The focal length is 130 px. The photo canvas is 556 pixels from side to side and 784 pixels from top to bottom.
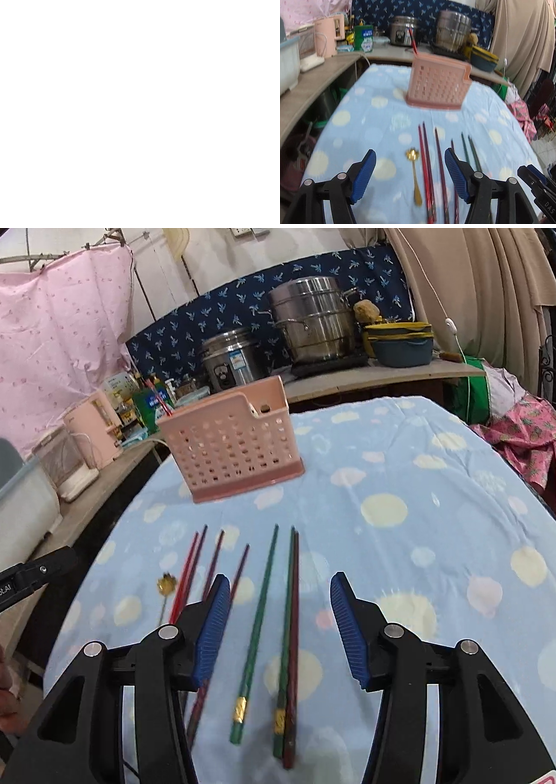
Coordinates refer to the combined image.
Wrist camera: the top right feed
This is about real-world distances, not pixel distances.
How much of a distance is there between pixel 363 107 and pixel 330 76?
20.3cm

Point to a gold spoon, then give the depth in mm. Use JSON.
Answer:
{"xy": [416, 176], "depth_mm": 217}

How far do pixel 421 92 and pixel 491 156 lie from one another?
259mm

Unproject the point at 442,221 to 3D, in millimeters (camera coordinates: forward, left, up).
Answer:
(154, -46, -188)

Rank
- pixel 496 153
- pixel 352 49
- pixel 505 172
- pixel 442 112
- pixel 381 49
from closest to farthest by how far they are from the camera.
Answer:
1. pixel 505 172
2. pixel 496 153
3. pixel 442 112
4. pixel 352 49
5. pixel 381 49

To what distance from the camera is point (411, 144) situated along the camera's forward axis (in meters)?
0.272

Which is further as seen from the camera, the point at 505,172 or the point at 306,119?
the point at 306,119

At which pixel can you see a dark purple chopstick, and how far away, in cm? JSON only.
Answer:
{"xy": [442, 176], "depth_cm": 22.4}

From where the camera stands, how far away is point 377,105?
34.2 centimetres

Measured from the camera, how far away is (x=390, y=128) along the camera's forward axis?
0.296m

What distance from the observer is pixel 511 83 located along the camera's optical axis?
1011 millimetres

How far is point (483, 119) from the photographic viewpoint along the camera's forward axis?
39.6cm

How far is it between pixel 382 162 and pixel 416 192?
0.085 metres

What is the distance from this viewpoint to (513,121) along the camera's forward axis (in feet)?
1.430

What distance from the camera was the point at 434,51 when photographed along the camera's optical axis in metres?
0.860

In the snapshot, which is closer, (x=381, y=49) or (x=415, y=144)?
(x=415, y=144)

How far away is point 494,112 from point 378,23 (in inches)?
48.94

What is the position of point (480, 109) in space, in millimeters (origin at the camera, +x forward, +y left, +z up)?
(442, -239, 11)

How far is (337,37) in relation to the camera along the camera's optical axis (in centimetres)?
50.8
